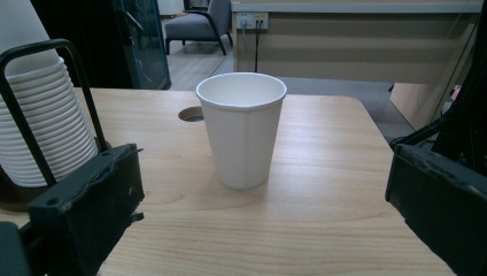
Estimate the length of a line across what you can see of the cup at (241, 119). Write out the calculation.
Physical size: about 10.8 cm
Edge pixels: (241, 73), (241, 189)
Size in pixels = 189 - 73 = 116 px
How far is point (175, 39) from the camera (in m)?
3.230
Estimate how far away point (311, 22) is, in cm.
130.2
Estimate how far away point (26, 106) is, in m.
0.191
